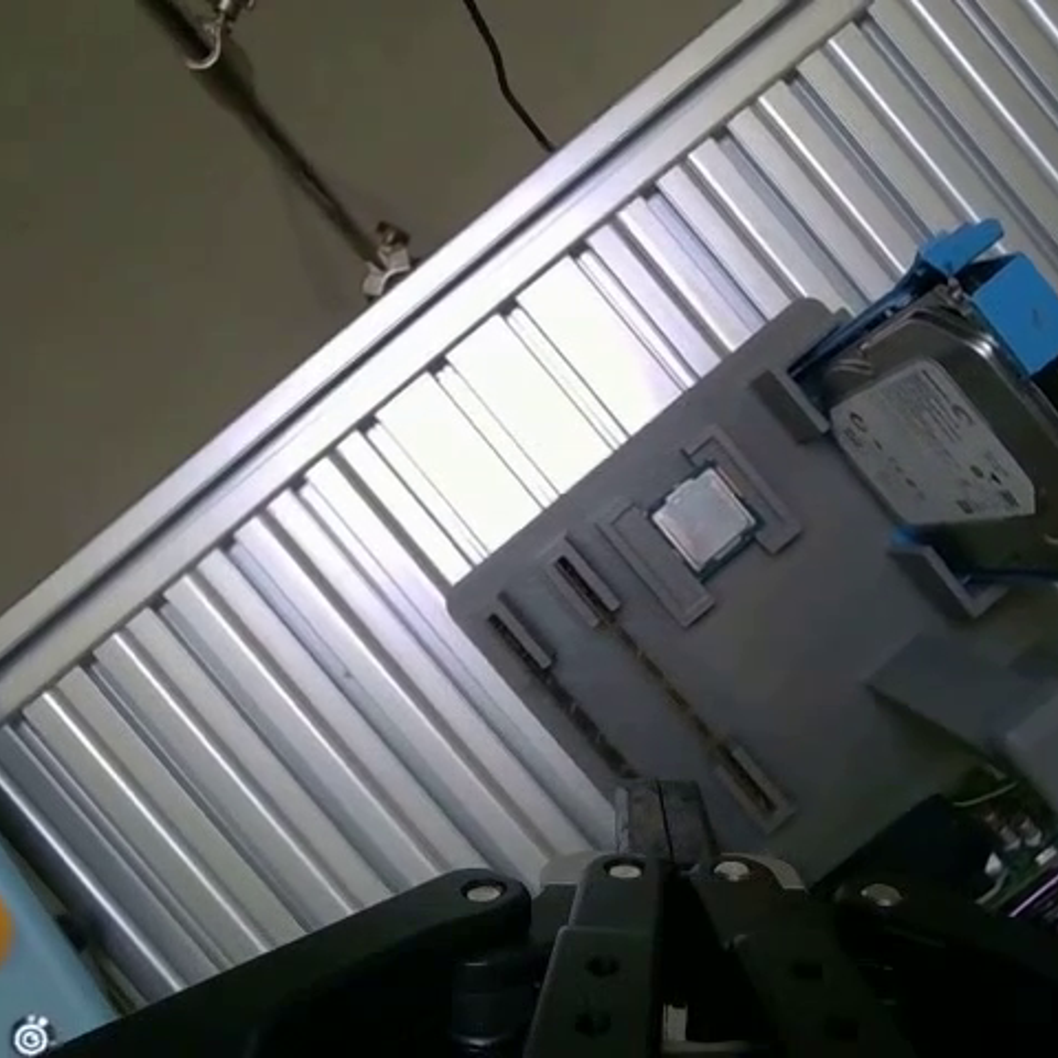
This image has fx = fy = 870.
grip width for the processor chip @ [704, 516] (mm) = 33
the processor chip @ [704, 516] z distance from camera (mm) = 357
